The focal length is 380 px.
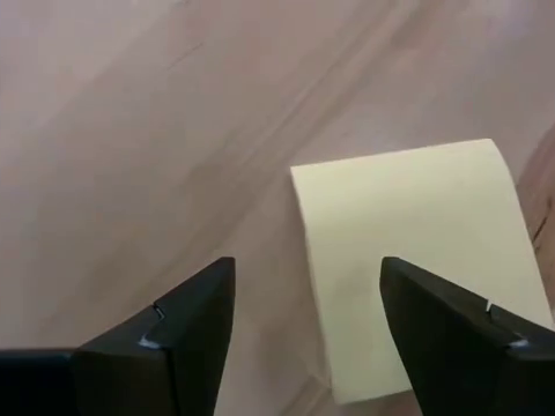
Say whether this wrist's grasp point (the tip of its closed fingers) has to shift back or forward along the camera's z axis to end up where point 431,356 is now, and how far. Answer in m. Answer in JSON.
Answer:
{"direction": "back", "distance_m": 0.030}

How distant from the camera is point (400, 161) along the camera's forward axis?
5.29 inches

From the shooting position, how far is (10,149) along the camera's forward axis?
13.1 centimetres

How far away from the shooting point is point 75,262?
0.424 ft

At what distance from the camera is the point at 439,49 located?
15.2 centimetres

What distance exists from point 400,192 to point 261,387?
8.4cm

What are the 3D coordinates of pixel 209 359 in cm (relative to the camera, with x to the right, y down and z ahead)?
(-1.4, 3.2, 8.0)

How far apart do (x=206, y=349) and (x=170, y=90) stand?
0.098 meters

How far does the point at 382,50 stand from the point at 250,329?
0.392 ft

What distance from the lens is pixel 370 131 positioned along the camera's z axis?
0.478 feet

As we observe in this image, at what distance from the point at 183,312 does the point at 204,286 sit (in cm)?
1.4

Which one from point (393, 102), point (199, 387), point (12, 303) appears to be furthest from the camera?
point (393, 102)

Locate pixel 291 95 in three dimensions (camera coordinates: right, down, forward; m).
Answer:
(0.006, -0.043, 0.144)

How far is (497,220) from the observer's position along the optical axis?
0.136 metres

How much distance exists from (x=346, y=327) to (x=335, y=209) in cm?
3.8

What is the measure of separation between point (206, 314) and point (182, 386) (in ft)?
0.050

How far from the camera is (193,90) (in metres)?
0.140

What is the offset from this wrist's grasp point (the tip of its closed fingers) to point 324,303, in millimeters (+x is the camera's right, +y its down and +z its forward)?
(4, 10, 9)

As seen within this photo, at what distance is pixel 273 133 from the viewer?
5.57 inches

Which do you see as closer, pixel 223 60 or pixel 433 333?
pixel 433 333

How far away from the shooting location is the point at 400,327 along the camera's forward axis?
3.67 inches

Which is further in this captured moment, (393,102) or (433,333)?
(393,102)

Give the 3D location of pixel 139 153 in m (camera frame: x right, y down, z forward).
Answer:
(-0.050, -0.020, 0.135)

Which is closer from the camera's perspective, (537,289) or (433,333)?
(433,333)

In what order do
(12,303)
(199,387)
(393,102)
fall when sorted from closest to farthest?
(199,387) → (12,303) → (393,102)

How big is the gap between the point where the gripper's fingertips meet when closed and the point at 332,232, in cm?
1.8

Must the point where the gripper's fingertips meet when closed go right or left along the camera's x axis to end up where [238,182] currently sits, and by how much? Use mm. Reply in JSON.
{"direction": "left", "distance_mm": 25}
